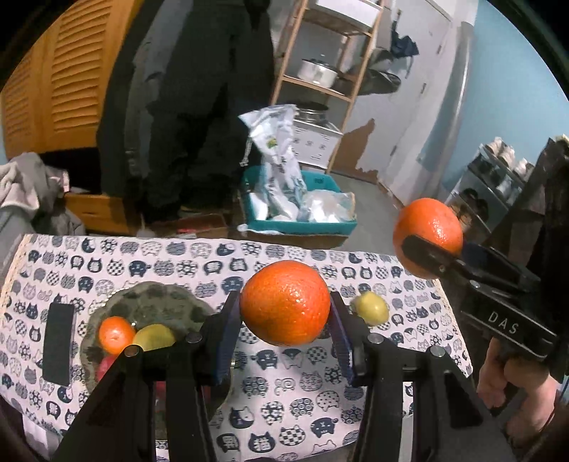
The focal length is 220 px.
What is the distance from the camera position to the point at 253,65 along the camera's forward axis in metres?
0.463

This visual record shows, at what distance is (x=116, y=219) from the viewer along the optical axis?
26.65 inches

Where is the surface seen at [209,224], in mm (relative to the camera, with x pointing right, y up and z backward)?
(-273, 56, -777)

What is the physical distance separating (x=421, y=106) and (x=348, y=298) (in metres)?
1.849

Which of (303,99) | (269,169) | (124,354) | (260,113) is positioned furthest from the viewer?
(303,99)

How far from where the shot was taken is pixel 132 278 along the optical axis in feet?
1.102

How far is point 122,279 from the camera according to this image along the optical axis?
32.6 centimetres

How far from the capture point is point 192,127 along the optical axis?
44.9 centimetres

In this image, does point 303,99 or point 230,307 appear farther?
point 303,99

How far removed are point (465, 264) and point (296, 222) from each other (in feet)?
1.665

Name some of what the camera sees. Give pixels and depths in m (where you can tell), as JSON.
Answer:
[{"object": "wooden shelf", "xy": [317, 87], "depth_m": 0.636}, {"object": "yellow-green fruit", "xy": [155, 338], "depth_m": 0.235}, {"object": "dark plate", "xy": [157, 306], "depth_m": 0.322}, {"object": "red fruit", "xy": [105, 366]}, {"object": "yellow lemon", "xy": [372, 307], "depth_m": 0.397}, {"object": "hanging black coat", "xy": [199, 107], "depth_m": 0.422}]

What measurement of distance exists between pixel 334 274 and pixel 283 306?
40.8cm

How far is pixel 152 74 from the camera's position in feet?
1.080

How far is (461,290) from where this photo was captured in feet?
0.271

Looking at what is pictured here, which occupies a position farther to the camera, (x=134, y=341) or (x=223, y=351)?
(x=134, y=341)

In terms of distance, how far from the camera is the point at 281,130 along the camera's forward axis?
604 millimetres

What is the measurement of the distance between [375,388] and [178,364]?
0.218 feet

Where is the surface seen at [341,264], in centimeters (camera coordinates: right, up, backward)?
(13.9, -5.7, -49.9)
